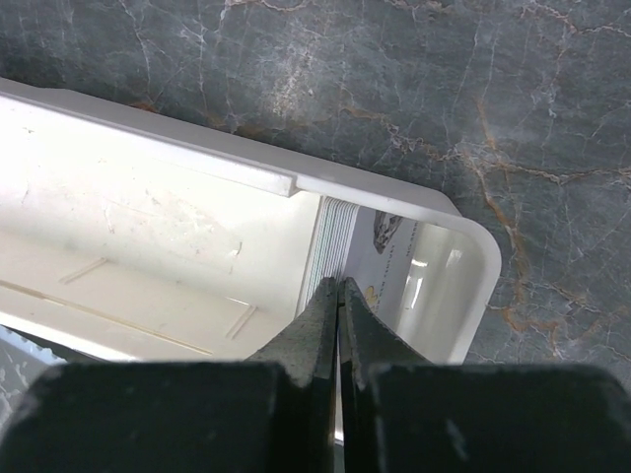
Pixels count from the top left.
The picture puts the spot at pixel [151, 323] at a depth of 194 millimetres.
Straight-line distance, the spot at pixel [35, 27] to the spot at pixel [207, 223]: 122 millimetres.
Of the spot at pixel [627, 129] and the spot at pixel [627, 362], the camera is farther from the spot at pixel [627, 362].
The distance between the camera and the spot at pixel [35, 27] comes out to 209 millimetres.
